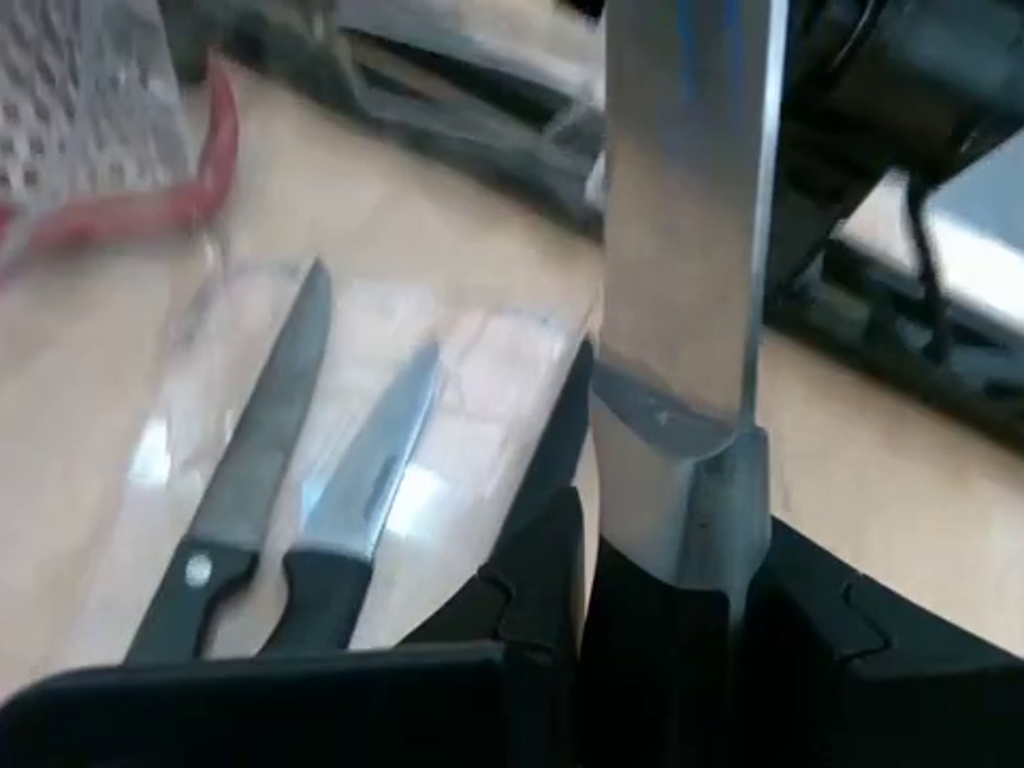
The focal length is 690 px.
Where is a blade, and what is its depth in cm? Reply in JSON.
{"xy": [246, 481], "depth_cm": 20.0}
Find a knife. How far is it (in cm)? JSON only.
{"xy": [214, 564], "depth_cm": 18.1}
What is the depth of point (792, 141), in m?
0.263
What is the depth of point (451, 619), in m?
0.066
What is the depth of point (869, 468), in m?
0.292
